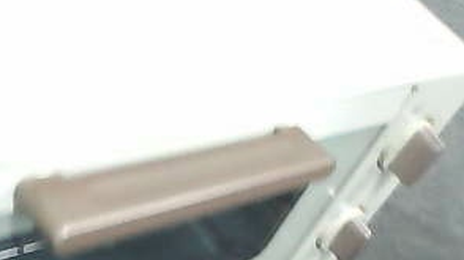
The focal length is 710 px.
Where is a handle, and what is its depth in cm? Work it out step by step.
Location: (171, 189)
Edge pixels: (168, 156), (181, 223)
Span in pixels = sqrt((181 - 168)**2 + (223 - 156)**2) = 68 px
Real span ~ 2.7 cm
Distance = focal length * real span / span in pixels = 710 * 2.7 / 68 = 28.2 cm
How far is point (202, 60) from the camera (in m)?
0.298
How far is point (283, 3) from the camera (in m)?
0.358
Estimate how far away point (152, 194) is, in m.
0.253
